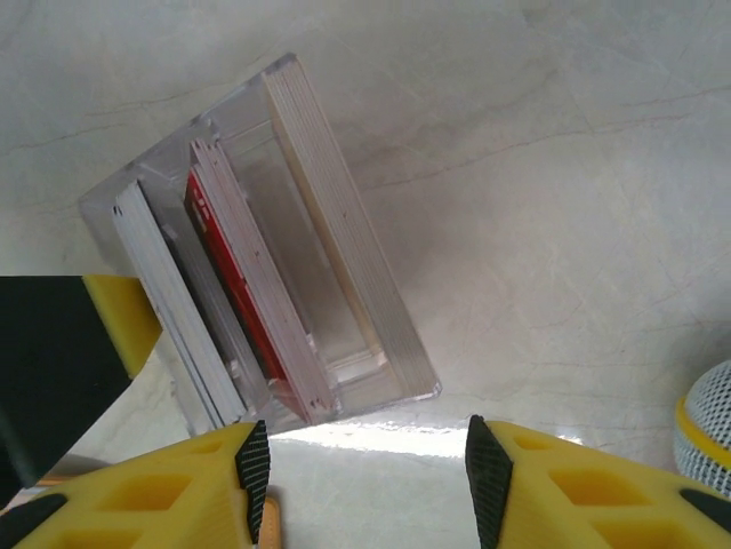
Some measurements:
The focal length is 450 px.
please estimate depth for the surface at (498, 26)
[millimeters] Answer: The surface at (498, 26) sits about 163 mm away.
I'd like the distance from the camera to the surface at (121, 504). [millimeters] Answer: The depth is 67 mm.
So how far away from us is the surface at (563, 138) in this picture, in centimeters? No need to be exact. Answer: Approximately 17 cm.
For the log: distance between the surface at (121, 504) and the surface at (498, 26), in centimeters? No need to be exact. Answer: About 18 cm, straight-line.
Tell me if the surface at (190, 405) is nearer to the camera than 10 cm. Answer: No
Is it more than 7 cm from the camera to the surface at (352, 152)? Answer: Yes
